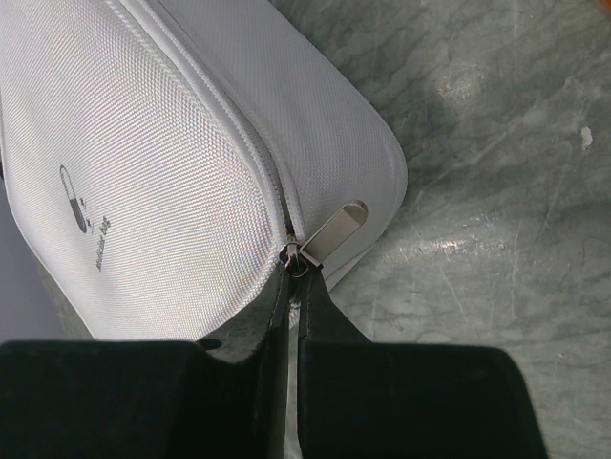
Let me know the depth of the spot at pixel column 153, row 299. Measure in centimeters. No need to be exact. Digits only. 19
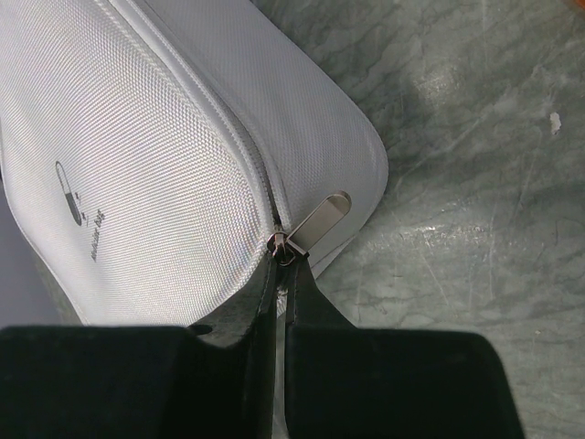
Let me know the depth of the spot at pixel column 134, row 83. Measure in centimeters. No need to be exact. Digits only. 13
